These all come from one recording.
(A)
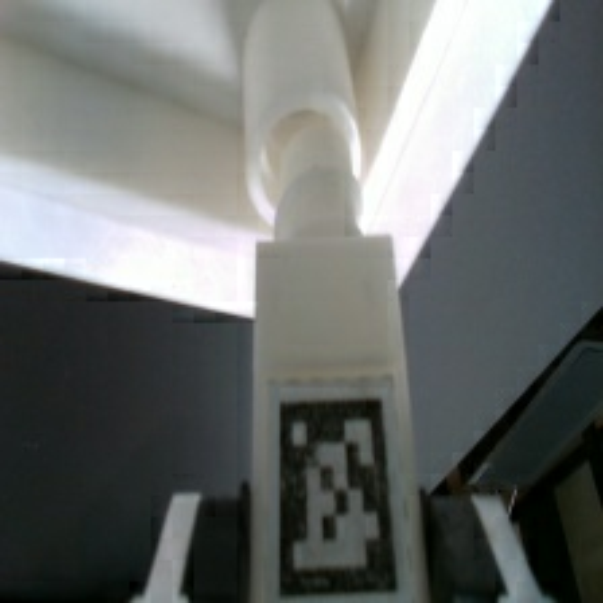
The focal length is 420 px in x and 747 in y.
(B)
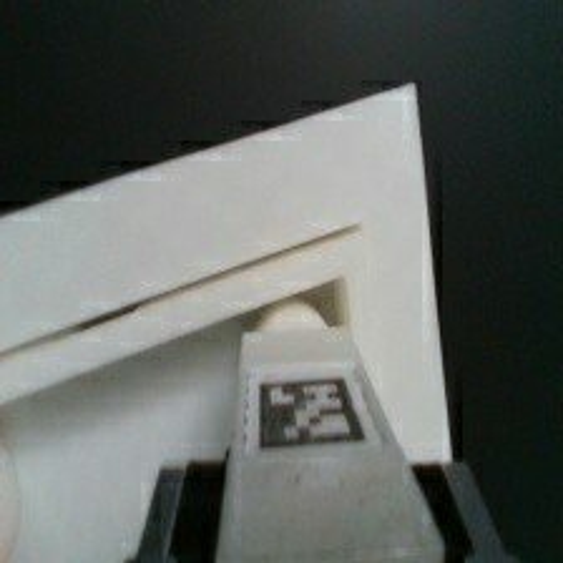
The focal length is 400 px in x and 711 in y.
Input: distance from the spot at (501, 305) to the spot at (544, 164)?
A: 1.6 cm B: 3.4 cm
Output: B
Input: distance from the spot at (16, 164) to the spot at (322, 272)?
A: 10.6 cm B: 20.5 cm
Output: A
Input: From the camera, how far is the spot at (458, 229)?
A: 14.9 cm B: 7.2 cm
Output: A
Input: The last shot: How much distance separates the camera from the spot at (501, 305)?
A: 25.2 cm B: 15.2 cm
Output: B
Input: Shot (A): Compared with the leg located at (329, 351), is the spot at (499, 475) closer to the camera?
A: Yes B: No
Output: B
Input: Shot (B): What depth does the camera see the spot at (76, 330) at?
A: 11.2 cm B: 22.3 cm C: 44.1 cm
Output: A
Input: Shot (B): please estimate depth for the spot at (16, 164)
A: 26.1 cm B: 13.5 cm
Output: B
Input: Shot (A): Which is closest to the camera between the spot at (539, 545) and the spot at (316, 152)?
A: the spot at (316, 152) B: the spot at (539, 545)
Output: A
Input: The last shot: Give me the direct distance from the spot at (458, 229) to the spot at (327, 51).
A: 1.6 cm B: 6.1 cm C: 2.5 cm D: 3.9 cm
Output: B
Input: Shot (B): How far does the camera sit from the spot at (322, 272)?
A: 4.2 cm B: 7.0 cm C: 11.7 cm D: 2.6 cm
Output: C
